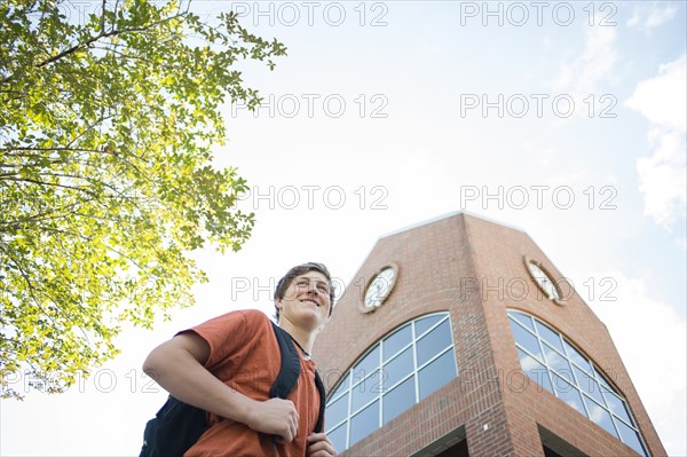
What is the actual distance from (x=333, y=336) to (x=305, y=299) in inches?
538

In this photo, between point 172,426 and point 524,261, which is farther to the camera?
point 524,261

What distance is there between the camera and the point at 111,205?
6738mm

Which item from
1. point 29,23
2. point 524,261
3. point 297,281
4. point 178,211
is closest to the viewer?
point 297,281

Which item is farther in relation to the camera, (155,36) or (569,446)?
(569,446)

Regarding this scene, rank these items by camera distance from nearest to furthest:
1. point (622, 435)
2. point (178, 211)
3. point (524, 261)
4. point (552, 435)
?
point (178, 211) < point (552, 435) < point (622, 435) < point (524, 261)

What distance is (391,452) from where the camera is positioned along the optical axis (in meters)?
9.77

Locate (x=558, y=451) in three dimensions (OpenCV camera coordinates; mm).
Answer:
(3955, 4113, 9000)

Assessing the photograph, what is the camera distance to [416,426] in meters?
9.69

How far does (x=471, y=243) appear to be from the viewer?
42.0ft

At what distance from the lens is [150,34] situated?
6.38m

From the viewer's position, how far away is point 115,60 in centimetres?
611

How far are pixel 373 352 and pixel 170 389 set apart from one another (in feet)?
39.8

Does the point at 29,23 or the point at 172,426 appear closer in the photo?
the point at 172,426

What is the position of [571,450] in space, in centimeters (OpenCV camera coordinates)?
(414, 402, 884)

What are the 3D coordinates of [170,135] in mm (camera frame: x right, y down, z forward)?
(-2441, -1305, 6875)

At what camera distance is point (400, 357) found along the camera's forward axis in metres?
11.9

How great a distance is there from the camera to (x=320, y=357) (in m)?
15.4

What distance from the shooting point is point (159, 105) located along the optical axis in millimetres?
6832

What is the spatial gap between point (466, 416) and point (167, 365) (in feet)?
27.0

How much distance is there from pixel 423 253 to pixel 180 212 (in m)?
8.65

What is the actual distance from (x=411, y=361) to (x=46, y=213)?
26.8ft

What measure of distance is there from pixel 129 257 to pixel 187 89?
256 cm
